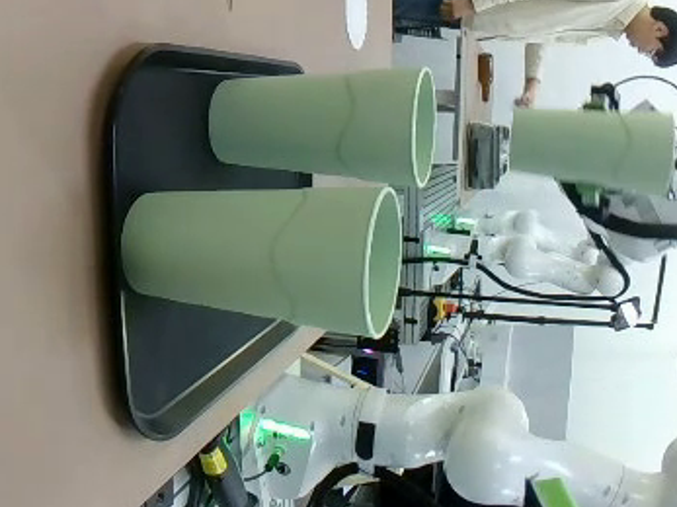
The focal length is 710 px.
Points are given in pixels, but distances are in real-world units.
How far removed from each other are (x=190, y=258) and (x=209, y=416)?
0.692 ft

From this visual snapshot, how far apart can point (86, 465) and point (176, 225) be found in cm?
15.1

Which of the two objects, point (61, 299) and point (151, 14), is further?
point (151, 14)

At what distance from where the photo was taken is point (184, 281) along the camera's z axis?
0.386 m

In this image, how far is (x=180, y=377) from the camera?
1.636ft

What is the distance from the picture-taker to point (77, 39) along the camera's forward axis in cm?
34.3

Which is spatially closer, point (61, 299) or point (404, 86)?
point (61, 299)

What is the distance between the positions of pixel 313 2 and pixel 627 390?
3.108 meters

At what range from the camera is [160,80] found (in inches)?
16.49

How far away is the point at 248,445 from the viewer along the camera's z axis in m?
0.879

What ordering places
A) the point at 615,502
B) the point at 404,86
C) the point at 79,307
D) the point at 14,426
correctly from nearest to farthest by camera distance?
the point at 14,426 → the point at 79,307 → the point at 404,86 → the point at 615,502

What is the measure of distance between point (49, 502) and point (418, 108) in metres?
0.328

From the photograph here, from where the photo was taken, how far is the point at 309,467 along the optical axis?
0.902m

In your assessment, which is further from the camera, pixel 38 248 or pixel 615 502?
pixel 615 502

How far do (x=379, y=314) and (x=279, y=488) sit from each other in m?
0.595

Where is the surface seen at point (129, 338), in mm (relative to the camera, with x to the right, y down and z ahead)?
(-127, 52, 418)

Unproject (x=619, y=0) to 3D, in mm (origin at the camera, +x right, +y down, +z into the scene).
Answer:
(923, -830, 2107)

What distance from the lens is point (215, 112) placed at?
18.97 inches

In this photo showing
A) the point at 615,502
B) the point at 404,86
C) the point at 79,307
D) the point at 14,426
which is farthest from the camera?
the point at 615,502

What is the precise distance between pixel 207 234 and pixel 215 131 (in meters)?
0.135

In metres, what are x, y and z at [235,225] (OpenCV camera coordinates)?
(-0.055, -0.015, 0.372)

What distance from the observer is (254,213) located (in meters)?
0.371

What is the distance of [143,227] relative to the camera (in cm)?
39.0
